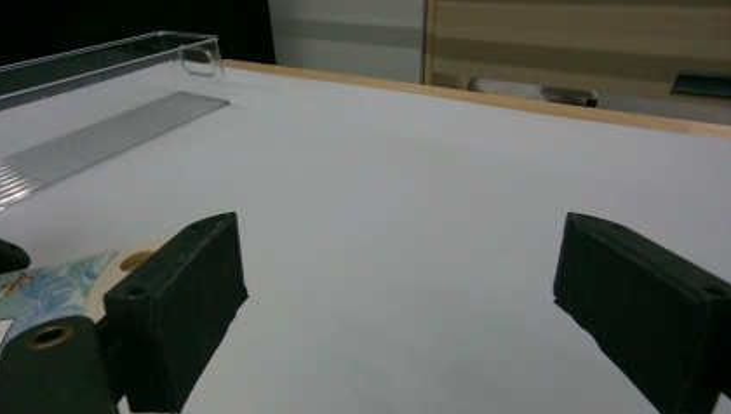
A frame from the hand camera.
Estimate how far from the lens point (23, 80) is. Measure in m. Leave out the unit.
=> 0.341
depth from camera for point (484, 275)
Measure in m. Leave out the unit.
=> 0.211
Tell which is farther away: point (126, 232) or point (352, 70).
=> point (352, 70)
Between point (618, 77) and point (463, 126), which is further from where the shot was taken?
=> point (618, 77)
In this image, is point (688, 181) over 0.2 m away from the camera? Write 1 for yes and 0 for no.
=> 1
